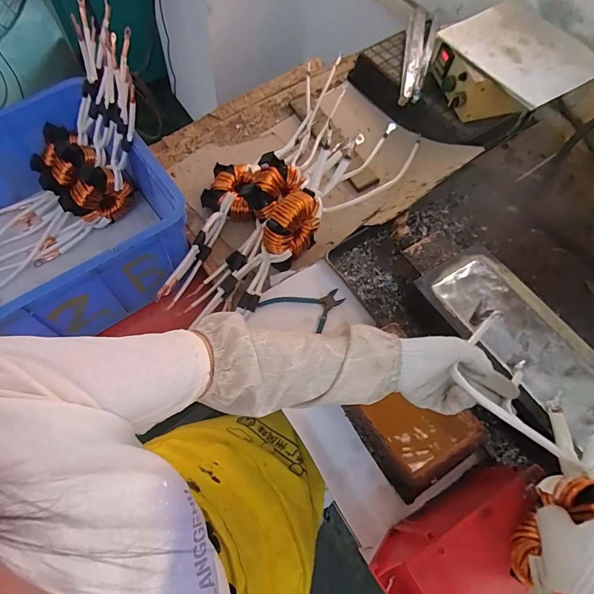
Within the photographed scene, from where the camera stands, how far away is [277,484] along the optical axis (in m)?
0.572

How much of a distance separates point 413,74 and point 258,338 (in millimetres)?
784

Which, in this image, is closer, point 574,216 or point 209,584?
point 209,584

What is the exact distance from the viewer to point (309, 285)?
70.4cm

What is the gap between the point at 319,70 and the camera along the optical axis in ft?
3.275

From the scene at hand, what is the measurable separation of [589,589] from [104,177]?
0.823 metres

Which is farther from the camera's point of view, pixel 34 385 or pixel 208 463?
pixel 208 463

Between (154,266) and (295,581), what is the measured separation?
1.795 ft

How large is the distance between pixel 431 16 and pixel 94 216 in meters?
0.959

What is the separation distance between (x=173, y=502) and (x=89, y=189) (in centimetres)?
64.0

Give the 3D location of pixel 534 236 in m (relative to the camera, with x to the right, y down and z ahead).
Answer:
(0.434, -0.109, 0.794)

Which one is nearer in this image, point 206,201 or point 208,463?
point 208,463

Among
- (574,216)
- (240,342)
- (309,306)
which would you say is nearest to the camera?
(240,342)

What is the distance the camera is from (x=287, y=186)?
2.421ft

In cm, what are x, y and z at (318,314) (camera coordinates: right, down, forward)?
(3.1, 3.2, 68.5)

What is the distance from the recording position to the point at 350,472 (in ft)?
1.922

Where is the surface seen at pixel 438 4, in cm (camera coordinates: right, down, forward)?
(33.4, -71.8, 104.6)

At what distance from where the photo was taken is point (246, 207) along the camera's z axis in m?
0.758

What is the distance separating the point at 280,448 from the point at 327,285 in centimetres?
29.2

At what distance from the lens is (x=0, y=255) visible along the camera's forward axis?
748mm

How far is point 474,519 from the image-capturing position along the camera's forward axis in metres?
0.461

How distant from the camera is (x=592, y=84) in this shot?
2.826ft

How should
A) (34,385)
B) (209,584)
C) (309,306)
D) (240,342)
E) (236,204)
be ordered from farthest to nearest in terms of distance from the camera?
(236,204) > (309,306) > (240,342) > (209,584) > (34,385)
